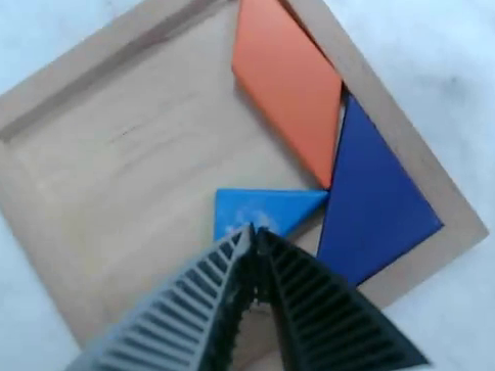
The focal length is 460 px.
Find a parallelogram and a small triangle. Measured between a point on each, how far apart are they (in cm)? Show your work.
Parallelogram: pixel (287, 83), depth ≈ 14.3 cm
Small triangle: pixel (262, 211), depth ≈ 13.9 cm
Gap across the image ≈ 4.0 cm
Depth gap = 14.3 - 13.9 = 0.4 cm
Total distance = √(gap across the image² + depth gap²) = √(4.0² + 0.4²) = 4.0 cm
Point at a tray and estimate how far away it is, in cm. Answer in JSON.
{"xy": [129, 150], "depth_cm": 15.3}
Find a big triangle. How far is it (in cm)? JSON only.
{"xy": [374, 190], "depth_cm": 13.8}
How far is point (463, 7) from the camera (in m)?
0.154
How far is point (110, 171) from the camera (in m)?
0.152
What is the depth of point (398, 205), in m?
0.137
